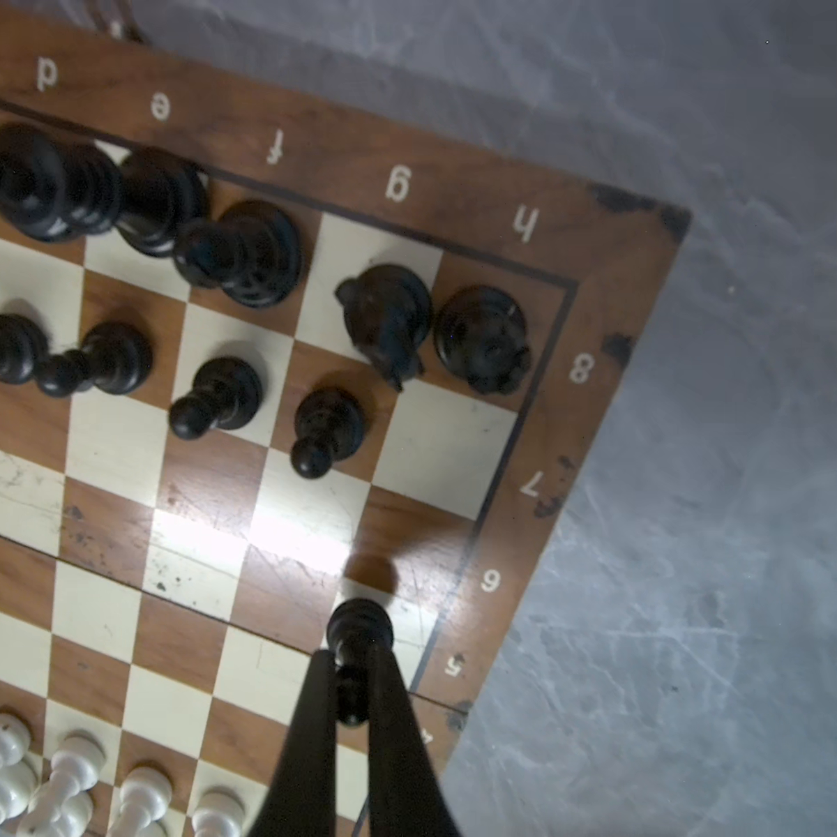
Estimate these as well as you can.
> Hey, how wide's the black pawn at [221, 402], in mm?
15 mm
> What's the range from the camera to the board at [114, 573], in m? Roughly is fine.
0.13 m
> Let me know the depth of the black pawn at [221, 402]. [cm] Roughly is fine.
10 cm
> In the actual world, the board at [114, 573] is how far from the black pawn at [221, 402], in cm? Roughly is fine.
7 cm
